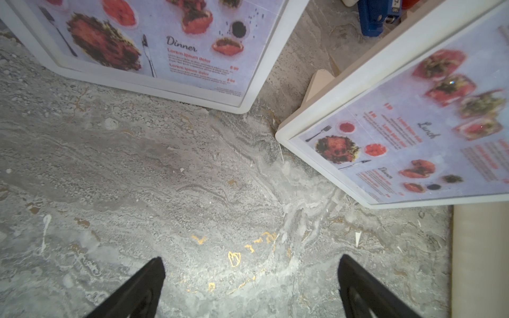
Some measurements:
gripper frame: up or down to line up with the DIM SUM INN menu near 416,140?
up

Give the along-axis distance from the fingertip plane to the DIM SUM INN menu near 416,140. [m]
0.067

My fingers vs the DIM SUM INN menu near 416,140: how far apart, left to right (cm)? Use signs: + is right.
12.8

